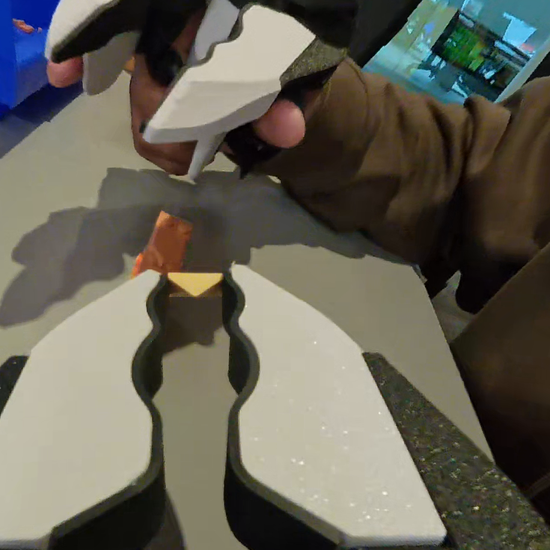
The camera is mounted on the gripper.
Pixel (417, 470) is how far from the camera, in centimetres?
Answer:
7.4 cm
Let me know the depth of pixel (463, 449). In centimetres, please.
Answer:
7.9 cm
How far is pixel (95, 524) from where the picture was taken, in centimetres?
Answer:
6.1 cm
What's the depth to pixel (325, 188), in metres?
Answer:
0.387 m
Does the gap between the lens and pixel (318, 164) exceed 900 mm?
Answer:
No
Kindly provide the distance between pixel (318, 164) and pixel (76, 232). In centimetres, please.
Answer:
18.5 cm
